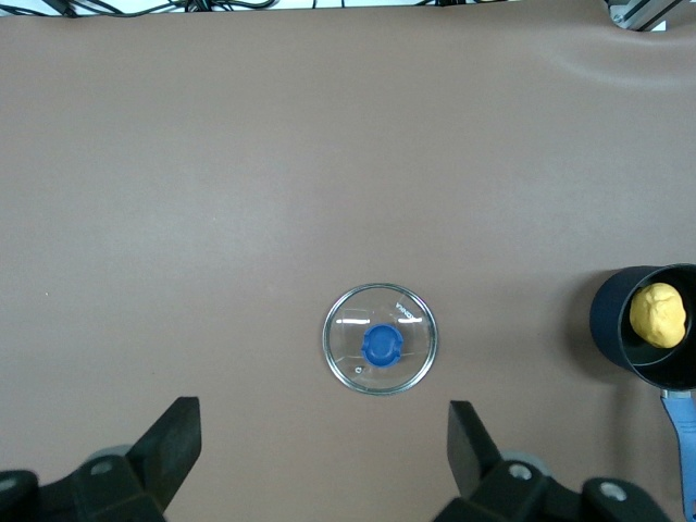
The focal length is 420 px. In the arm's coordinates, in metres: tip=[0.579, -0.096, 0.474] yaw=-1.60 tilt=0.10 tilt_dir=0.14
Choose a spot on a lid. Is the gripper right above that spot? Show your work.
Lid: at (381, 328)
Where the gripper would land: (350, 309)
Gap right in the image: about 0.043 m
Gap up in the image: about -0.023 m
Image right, in the arm's axes = (cos(yaw), sin(yaw)) = (cos(-1.60), sin(-1.60)) = (-0.029, -1.000)
Image up, in the arm's axes = (-sin(yaw), cos(yaw)) = (1.000, -0.029)
Move = gap right * image right + gap up * image up = 0.043 * (-0.029, -1.000) + (-0.023) * (1.000, -0.029) = (-0.024, -0.042) m
Goal = tip + move = (0.579, -0.096) + (-0.024, -0.042) = (0.555, -0.138) m
Length of the move = sqrt((-0.024)^2 + (-0.042)^2) = 0.048 m
Lined up (within 0.02 m)? 0.048 >= 0.02, so no
